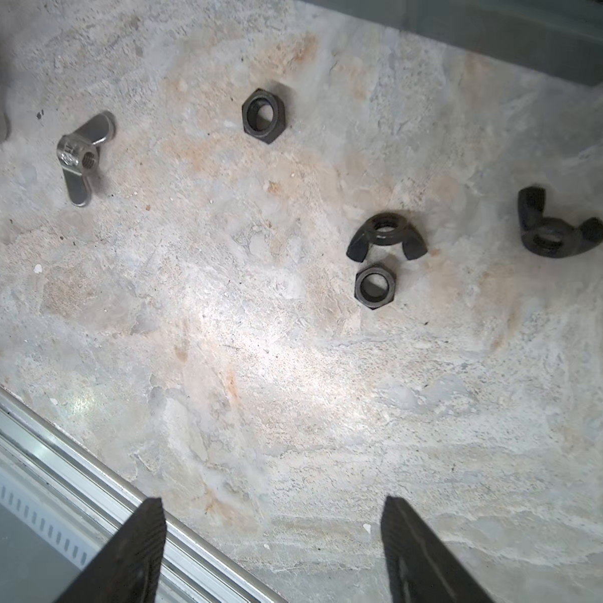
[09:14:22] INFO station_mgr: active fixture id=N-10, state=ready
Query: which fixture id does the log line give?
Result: N-10
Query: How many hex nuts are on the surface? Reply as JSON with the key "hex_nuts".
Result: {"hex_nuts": 2}
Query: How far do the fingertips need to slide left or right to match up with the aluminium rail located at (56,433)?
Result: 19.6 cm to the left
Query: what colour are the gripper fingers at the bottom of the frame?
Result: Black
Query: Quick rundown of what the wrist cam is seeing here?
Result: Loose nuts, some hex and some winged, are scattered on a mottled stone-look surface. A metal rail runs across the lower left corner and a grey strip crosses the top right. Two dark gripper fingers poke in at the bottom edge.
